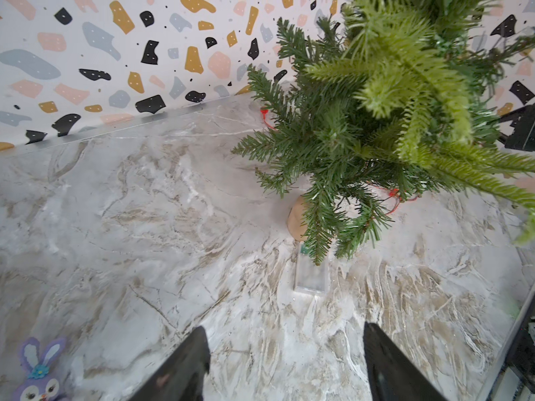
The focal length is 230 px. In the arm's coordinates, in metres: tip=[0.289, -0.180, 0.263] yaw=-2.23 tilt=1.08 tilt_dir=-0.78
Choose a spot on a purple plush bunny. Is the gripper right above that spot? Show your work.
Purple plush bunny: pixel (39, 367)
Going straight down, the gripper lands at: (246, 362)
Error right in the picture ≈ -0.222 m
Error up in the picture ≈ -0.006 m
Picture right, in the arm's axes = (cos(yaw), sin(yaw)) = (cos(-2.23), sin(-2.23)) = (-0.612, -0.790)
Picture up, in the arm's axes = (-sin(yaw), cos(yaw)) = (0.790, -0.612)
Move = error right · picture right + error up · picture up = -0.222 · (-0.612, -0.790) + (-0.006) · (0.790, -0.612) = (0.131, 0.179) m
New position = tip + move = (0.289, -0.180) + (0.131, 0.179) = (0.420, -0.001) m
Distance to move = √(0.131² + 0.179²) = 0.222 m
Lined up (within 0.02 m)? 0.222 ≥ 0.02, so no
